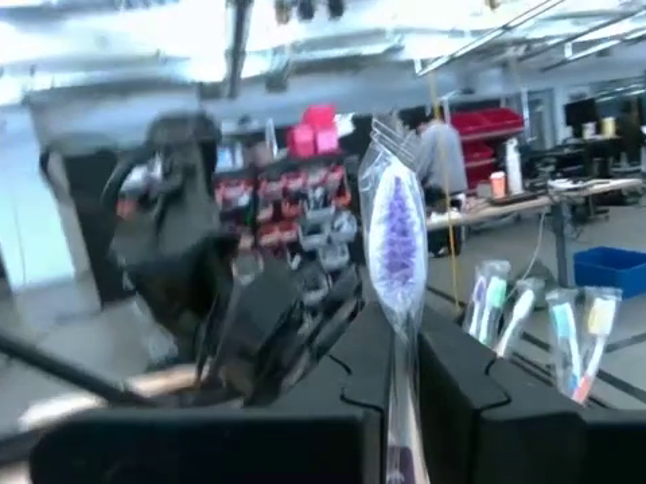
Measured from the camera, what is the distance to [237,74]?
4434 mm

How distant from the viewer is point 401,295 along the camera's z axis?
3.69 inches

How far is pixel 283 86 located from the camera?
458.1 cm

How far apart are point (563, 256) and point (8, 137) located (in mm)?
4702

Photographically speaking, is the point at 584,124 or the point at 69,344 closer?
the point at 69,344

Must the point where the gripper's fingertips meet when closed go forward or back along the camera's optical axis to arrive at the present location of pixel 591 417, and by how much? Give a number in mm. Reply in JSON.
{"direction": "back", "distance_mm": 74}

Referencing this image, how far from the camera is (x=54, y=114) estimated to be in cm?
418.8

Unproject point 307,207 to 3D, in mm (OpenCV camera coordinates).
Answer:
(-77, -180, 2309)

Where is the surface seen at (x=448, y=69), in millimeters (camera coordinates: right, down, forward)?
(1399, -1917, 4735)

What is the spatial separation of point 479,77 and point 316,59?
1832 millimetres

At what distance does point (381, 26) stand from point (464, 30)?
936mm

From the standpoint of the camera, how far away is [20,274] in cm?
417.2

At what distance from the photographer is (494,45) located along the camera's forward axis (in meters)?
4.725

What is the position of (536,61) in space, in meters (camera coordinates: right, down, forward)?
(2.420, -2.052, 4.757)

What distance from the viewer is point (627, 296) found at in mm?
2706

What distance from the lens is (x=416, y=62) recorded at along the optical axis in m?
4.767

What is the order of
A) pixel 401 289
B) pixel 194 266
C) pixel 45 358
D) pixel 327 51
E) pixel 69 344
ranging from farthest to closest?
1. pixel 327 51
2. pixel 69 344
3. pixel 45 358
4. pixel 194 266
5. pixel 401 289

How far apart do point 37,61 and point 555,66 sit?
17.140 ft

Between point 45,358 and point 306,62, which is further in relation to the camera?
point 306,62

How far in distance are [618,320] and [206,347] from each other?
2827mm

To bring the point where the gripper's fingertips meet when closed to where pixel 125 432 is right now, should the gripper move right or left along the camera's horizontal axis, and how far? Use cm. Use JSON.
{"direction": "left", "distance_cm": 3.4}

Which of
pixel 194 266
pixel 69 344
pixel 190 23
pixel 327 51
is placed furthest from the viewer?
pixel 327 51

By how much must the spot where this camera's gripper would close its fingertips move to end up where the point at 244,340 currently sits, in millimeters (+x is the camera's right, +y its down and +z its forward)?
(-72, 49, 193)

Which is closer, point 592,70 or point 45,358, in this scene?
point 45,358

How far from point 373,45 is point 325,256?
3127 mm

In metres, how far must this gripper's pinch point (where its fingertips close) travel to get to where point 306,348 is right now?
0.225

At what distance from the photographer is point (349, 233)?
232.3 cm
